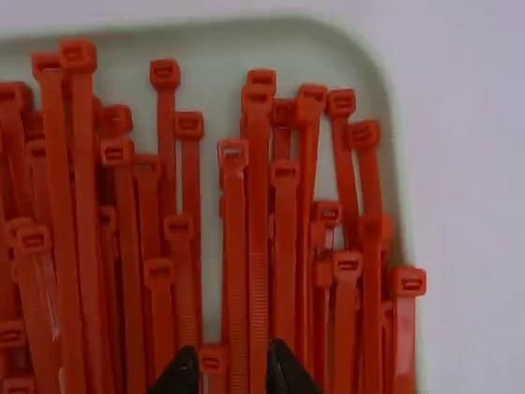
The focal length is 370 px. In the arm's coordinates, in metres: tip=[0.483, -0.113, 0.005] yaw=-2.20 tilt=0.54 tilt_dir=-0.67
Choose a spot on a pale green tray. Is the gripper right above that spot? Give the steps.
Pale green tray: at (337, 37)
Going straight down, the gripper lands at: (233, 343)
Offset right in the image ≈ 0.034 m
Offset up in the image ≈ 0.098 m
Image right, in the arm's axes = (cos(yaw), sin(yaw)) = (cos(-2.20), sin(-2.20)) = (-0.589, -0.808)
Image up, in the arm's axes = (-sin(yaw), cos(yaw)) = (0.808, -0.589)
Move = offset right × image right + offset up × image up = 0.034 × (-0.589, -0.808) + 0.098 × (0.808, -0.589) = (0.059, -0.085) m
Target = tip + move = (0.483, -0.113) + (0.059, -0.085) = (0.542, -0.198) m
Length of the move = √(0.059² + (-0.085)²) = 0.103 m
Lined up (within 0.02 m)? 0.103 ≥ 0.02, so no
